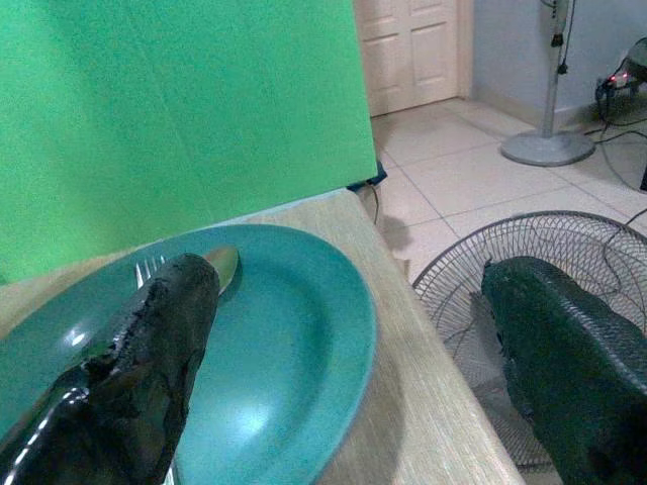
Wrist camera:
pixel (534, 221)-pixel (25, 165) closer to camera = pixel (25, 165)
table (x, y) = (425, 405)
pixel (566, 405) depth estimate (centimeters) = 7
